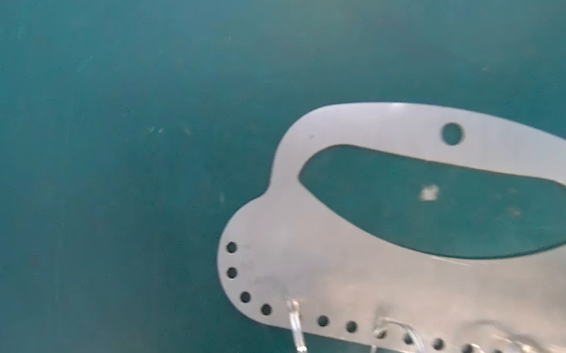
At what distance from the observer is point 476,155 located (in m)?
0.134

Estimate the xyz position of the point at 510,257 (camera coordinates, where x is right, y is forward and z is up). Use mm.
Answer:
(80, 127, -27)

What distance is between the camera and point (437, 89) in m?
0.141

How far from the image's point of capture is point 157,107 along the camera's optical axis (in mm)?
145

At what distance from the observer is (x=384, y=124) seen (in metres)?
0.139

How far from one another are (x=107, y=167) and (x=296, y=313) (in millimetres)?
86

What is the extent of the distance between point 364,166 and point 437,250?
0.125 ft

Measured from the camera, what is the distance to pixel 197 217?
0.136 meters

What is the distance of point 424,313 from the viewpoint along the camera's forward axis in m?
0.124

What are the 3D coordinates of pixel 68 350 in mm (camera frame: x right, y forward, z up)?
(-77, 129, -58)

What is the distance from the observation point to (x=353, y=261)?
0.129 metres

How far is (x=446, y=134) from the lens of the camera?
5.39 inches

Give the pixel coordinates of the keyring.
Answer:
[432,273]

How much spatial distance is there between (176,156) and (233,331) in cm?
6.3
